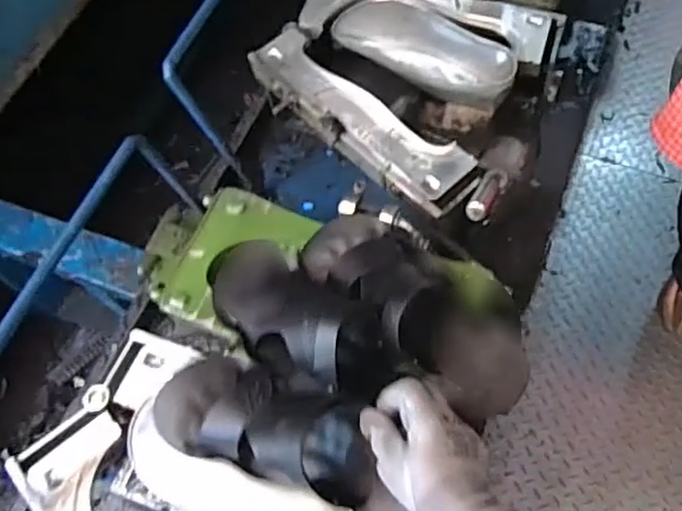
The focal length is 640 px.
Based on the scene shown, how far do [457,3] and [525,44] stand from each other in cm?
11.7

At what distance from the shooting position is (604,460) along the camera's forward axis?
1349 mm

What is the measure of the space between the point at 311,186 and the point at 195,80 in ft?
4.496

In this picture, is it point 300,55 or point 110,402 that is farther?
point 300,55

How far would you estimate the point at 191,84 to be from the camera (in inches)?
87.25

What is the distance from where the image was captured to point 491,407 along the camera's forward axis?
65.7cm

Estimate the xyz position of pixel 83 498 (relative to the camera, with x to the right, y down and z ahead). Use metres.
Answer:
(-0.259, 0.251, 0.681)

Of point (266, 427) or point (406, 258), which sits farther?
point (406, 258)

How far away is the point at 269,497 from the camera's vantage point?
0.766m

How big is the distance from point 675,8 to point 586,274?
1.033m

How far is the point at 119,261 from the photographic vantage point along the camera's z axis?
111.7 cm

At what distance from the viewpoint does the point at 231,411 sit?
2.021 feet

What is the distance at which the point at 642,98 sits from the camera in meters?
1.818

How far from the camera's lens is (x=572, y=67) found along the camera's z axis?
104.9 centimetres

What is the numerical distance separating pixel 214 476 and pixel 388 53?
58.9cm

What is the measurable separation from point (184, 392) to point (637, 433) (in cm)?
114.1

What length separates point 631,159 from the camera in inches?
68.22

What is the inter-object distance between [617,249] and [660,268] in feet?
0.390

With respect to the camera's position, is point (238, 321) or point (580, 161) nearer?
point (238, 321)

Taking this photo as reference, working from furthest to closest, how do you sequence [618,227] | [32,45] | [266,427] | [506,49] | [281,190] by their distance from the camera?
[618,227], [32,45], [281,190], [506,49], [266,427]

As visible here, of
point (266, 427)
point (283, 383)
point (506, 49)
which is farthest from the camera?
point (506, 49)

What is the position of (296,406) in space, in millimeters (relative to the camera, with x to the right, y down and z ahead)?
(-36, 134, 562)

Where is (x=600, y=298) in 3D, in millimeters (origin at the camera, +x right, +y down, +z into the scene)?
(663, 110, 1545)
